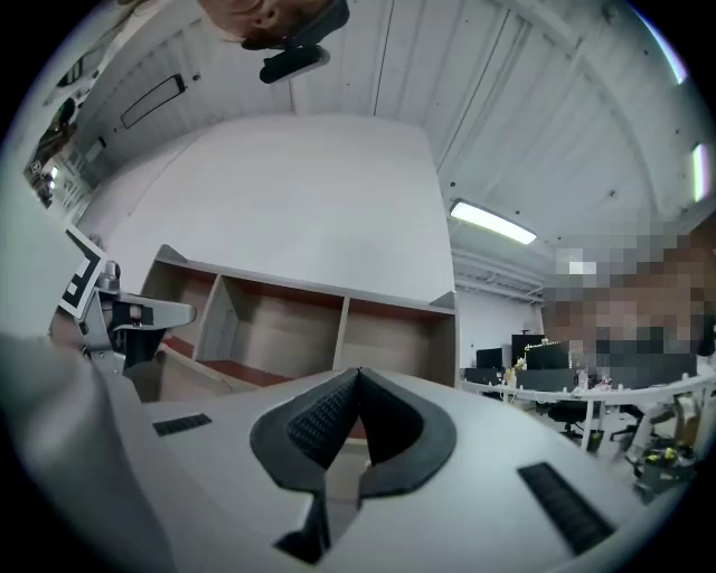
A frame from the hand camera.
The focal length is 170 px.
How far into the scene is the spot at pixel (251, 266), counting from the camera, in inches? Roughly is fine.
19
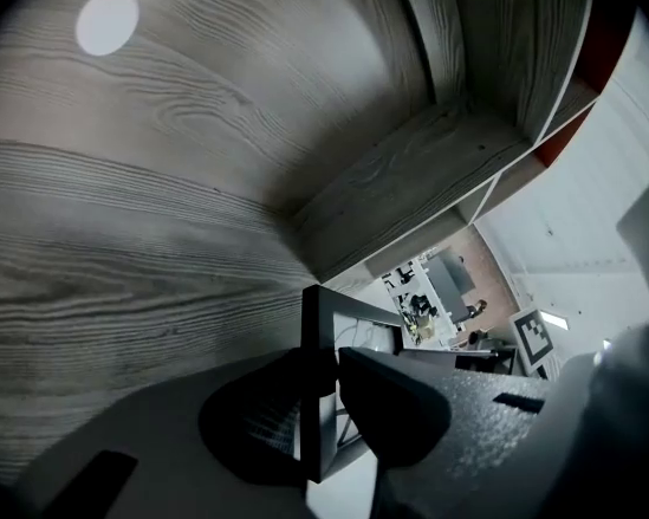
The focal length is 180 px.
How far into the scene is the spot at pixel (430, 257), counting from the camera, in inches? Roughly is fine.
86
